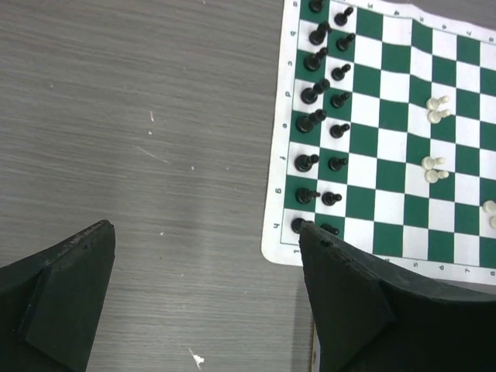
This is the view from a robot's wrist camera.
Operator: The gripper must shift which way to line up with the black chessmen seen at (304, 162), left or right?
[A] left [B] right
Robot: B
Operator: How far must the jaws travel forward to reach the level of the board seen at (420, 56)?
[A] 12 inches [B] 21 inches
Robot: A
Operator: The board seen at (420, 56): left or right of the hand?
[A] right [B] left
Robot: A
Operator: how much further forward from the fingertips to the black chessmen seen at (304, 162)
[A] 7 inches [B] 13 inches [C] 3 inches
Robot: A
